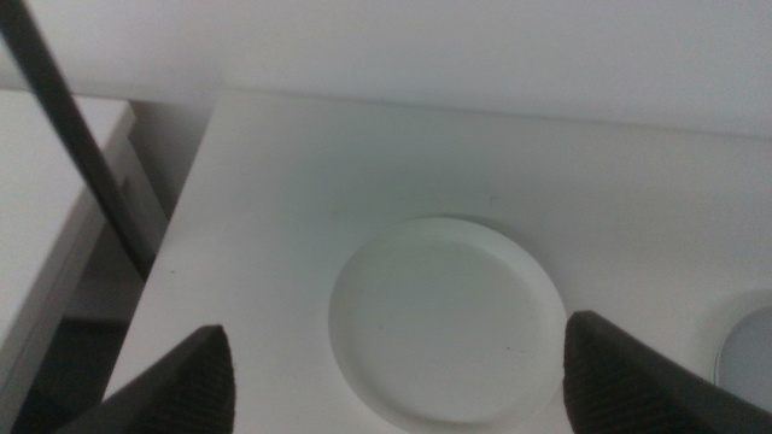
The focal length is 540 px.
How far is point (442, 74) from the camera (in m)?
0.55
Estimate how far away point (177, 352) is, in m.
0.10
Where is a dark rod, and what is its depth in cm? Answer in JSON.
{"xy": [66, 134], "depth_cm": 33.6}
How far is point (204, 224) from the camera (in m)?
0.48
